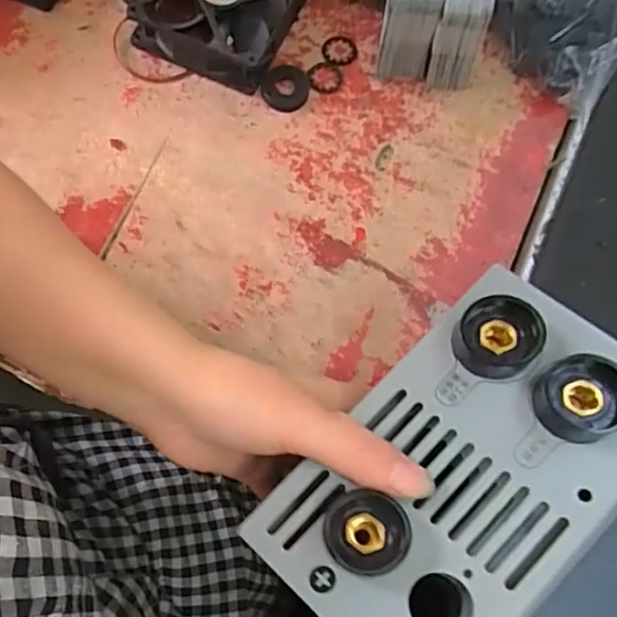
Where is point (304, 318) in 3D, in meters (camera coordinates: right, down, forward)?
(-0.005, 0.008, 0.350)

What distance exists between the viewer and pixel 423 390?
23.1cm

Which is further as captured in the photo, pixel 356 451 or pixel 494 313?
pixel 494 313

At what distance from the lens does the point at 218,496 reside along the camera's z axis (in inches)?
17.06

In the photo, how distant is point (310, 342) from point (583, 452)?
16.3 centimetres

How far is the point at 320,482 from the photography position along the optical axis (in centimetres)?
21.5

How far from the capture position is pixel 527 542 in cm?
20.6

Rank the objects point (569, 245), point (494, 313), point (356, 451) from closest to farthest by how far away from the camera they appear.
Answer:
point (356, 451)
point (494, 313)
point (569, 245)

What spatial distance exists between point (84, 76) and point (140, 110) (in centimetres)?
4.5

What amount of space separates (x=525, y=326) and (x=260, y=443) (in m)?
0.11

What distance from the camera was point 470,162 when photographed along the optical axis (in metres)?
0.41

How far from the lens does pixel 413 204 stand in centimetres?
38.9

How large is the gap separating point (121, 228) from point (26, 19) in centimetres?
17.1

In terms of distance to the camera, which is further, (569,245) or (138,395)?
(569,245)

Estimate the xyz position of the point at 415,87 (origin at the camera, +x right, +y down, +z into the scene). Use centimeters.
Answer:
(6.5, -14.1, 41.9)

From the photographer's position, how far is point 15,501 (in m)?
0.20

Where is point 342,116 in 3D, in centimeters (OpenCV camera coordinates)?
(1.7, -12.1, 40.4)

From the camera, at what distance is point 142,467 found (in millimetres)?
415

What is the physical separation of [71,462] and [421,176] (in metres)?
0.30

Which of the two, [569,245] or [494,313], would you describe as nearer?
[494,313]

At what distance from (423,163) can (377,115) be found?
1.74 inches

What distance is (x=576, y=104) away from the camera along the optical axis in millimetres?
417

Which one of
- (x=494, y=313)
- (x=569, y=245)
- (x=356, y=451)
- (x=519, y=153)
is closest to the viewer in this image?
(x=356, y=451)
